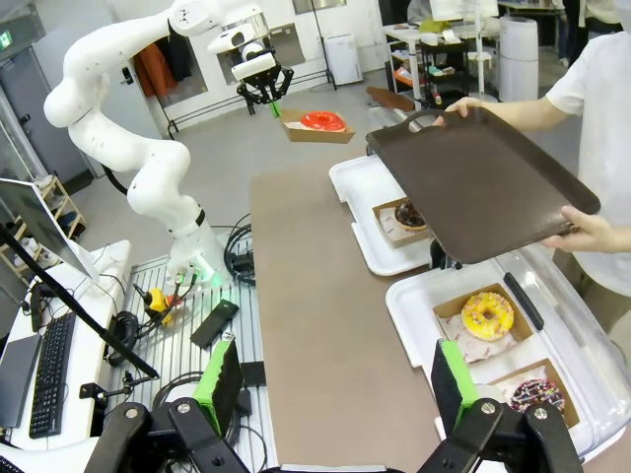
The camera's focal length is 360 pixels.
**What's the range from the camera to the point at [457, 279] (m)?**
Its depth is about 0.67 metres.

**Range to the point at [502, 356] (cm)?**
Looks like 53 centimetres.

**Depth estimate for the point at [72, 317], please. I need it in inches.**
Maybe 38 inches.

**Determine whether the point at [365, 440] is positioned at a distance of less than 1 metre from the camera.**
Yes.

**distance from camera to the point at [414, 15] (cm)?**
About 324 centimetres.

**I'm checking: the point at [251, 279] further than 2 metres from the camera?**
No.

